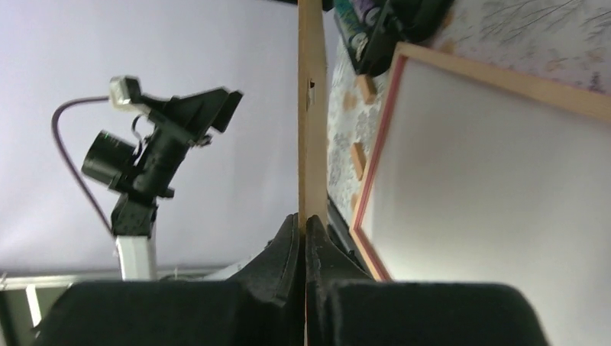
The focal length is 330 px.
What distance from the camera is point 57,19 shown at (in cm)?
68.2

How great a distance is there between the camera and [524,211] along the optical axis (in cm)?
29.0

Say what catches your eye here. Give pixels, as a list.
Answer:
- board (311, 106)

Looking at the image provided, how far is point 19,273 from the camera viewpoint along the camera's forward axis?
87.7cm

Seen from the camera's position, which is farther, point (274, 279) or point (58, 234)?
point (58, 234)

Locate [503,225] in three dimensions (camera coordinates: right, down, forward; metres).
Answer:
(0.187, 0.050, 0.309)

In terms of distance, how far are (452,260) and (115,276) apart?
36.36 inches

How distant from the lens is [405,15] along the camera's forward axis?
439mm

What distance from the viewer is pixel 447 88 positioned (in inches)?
15.53

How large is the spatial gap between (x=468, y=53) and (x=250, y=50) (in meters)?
0.553

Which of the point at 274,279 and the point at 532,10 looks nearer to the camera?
the point at 274,279

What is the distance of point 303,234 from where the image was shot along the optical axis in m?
0.112

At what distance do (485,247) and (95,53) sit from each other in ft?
2.703

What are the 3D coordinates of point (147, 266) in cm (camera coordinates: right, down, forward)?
(-27.5, 16.4, 56.8)

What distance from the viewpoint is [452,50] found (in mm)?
390

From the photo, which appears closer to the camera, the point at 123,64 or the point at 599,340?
the point at 599,340

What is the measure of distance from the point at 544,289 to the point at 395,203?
0.247m

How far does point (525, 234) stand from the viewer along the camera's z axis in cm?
28.8
